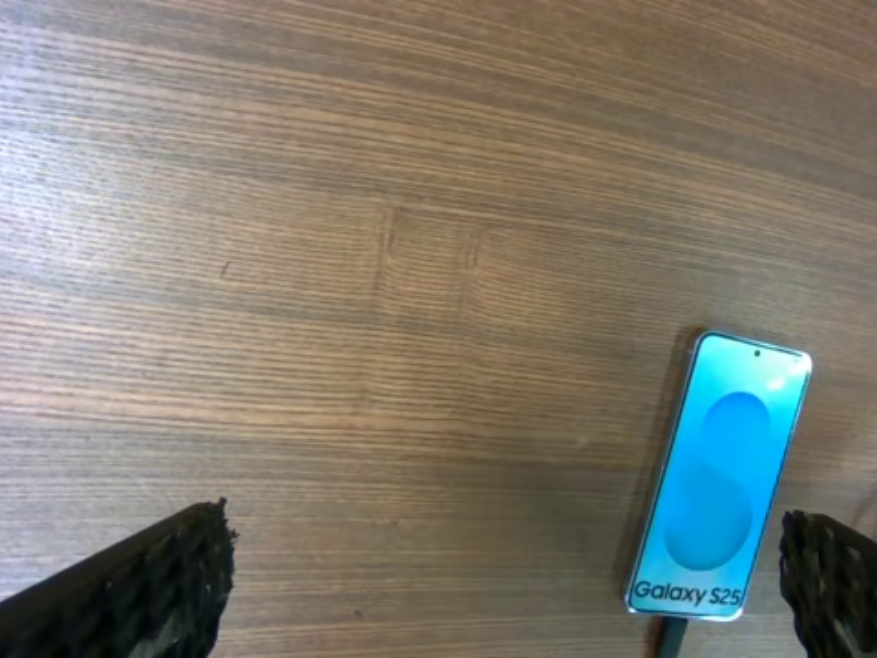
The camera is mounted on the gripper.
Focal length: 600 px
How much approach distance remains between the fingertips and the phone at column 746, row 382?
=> Approx. 7.2 in
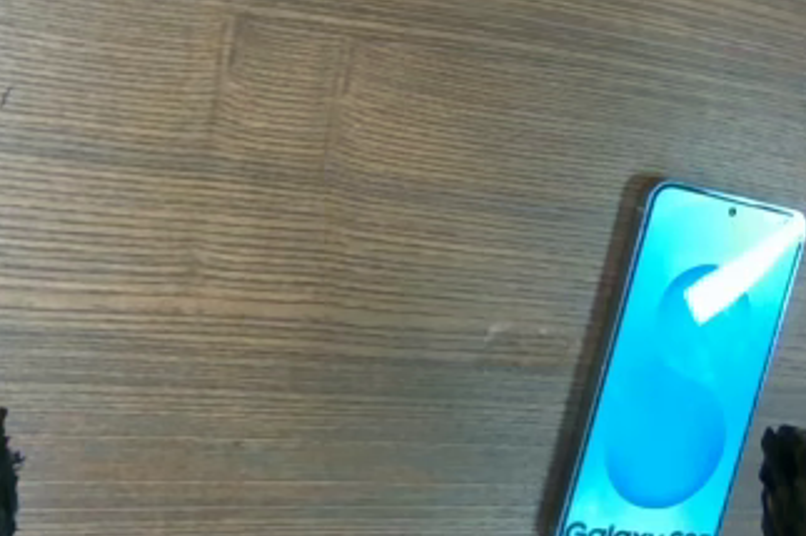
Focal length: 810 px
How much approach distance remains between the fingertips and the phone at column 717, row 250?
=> Approx. 7.2 in
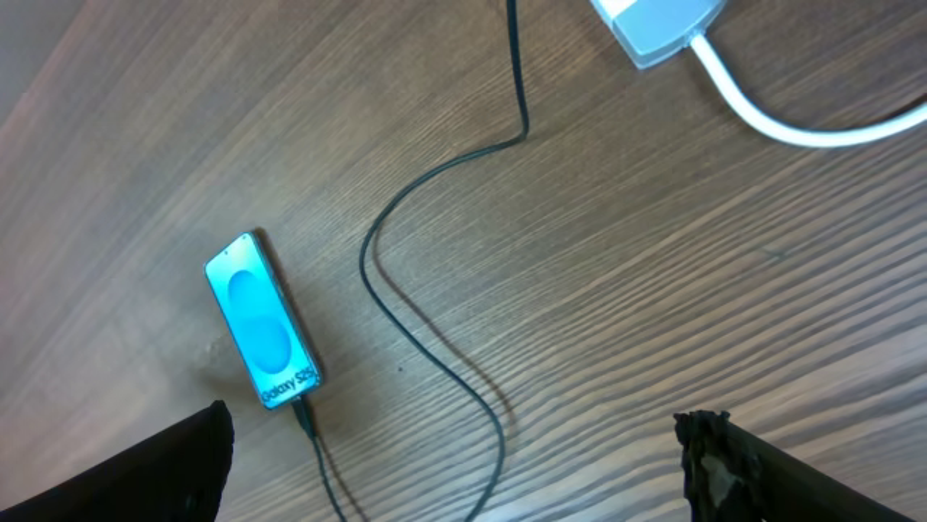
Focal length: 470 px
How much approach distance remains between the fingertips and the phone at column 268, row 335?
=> Approx. 10.3 in
